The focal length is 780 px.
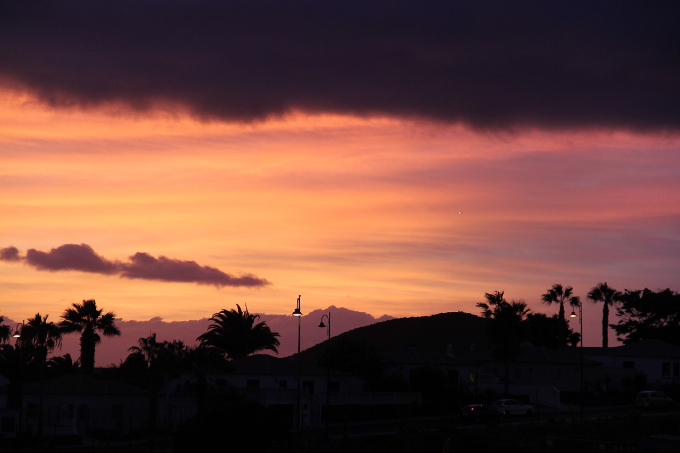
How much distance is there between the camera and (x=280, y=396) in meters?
63.6

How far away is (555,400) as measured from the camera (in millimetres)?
75750

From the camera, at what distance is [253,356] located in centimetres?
7369

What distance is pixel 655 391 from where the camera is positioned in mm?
79688

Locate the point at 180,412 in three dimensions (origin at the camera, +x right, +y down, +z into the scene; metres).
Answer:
(-12.57, 14.69, 61.84)

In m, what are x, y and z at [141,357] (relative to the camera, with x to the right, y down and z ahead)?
(-16.01, 10.59, 63.16)

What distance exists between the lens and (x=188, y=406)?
2494 inches

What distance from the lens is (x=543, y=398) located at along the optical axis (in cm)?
7719

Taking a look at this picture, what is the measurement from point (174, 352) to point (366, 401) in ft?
55.8

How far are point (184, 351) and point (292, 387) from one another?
36.6 ft

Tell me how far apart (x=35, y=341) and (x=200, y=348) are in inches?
704

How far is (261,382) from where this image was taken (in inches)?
2729

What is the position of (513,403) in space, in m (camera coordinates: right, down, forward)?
(14.62, 14.95, 65.94)

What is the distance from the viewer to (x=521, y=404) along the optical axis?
66500 millimetres

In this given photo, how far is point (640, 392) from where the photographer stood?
241ft
